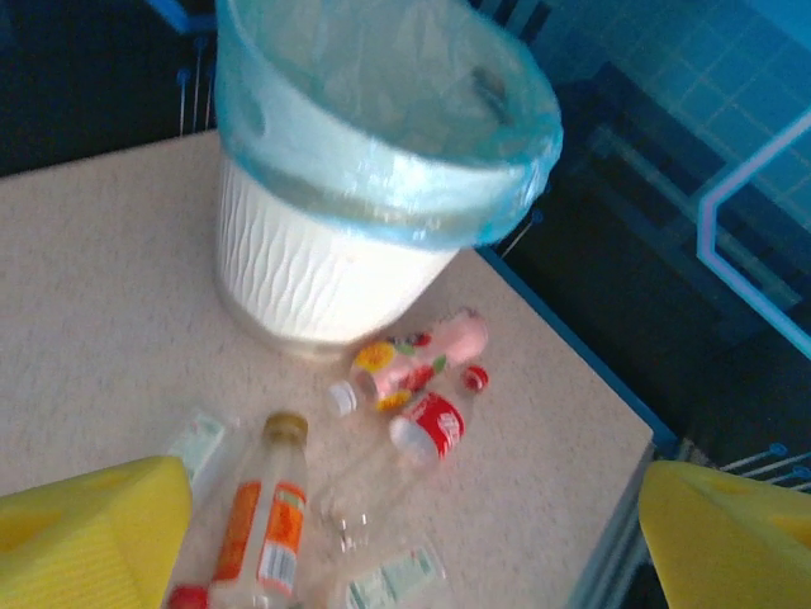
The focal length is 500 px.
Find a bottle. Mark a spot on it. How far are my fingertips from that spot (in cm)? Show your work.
Where the fingertips would meet: at (412, 485), depth ≈ 9.3 cm
Bottle: at (255, 576), depth ≈ 34.4 cm
Ahead = object depth − fingertip depth = 34.4 − 9.3 = 25.1 cm
Right of the fingertips ≈ -10.7 cm
Down from the fingertips ≈ 15.7 cm
Distance = √(ahead² + right² + down²) = √(25.1² + (-10.7)² + 15.7²) = 31.5 cm
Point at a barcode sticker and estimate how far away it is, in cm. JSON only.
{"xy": [276, 563], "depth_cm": 35.6}
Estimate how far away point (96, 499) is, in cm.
7.2
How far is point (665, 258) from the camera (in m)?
0.61
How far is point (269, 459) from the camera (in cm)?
41.4
